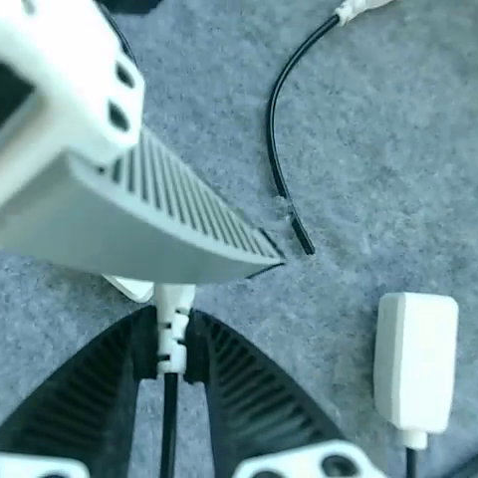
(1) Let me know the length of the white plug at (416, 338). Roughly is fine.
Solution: 6 cm
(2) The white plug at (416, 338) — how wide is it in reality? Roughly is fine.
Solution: 3 cm
